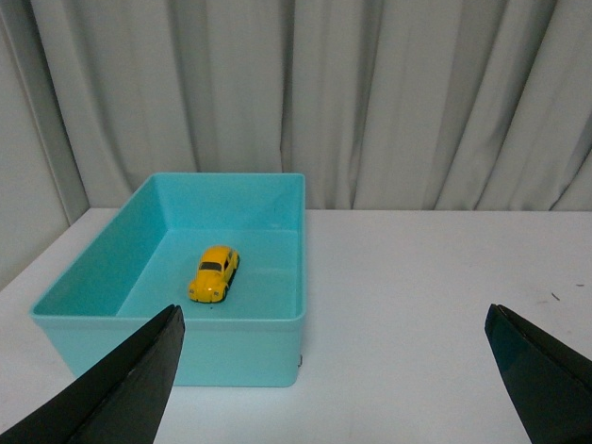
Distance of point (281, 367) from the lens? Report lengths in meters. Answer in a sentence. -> Its depth is about 0.351 m.
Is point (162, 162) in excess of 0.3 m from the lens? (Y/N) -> Y
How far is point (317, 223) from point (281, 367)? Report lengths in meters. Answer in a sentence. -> It's about 0.351 m.
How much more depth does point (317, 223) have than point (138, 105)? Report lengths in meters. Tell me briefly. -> Roughly 0.098 m farther from the camera.
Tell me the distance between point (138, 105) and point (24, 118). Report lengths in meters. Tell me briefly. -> Approximately 0.156 m.
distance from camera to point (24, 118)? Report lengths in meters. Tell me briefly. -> 0.539 m, roughly.
